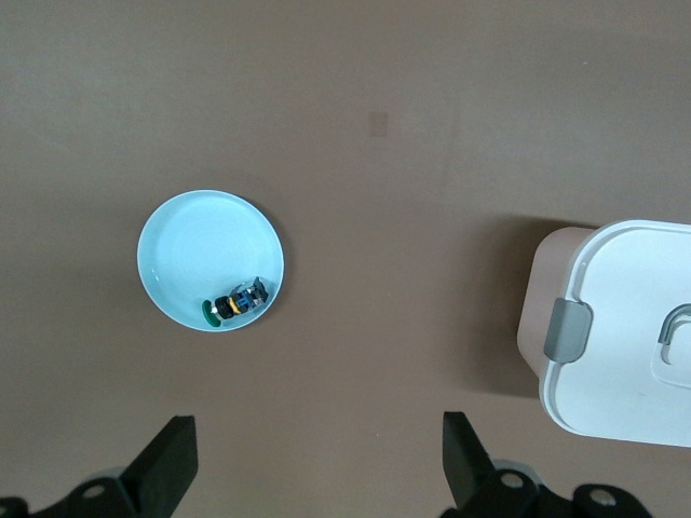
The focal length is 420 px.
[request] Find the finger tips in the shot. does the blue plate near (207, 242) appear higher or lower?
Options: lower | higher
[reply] higher
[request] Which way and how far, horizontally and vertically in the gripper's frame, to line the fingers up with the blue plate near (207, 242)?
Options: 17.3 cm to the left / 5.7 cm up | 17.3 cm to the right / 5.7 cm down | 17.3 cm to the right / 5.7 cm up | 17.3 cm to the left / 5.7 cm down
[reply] 17.3 cm to the left / 5.7 cm up
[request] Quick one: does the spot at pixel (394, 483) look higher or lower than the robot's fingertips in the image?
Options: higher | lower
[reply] lower
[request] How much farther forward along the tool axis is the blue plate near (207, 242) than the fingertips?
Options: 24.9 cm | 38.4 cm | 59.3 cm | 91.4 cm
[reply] 38.4 cm
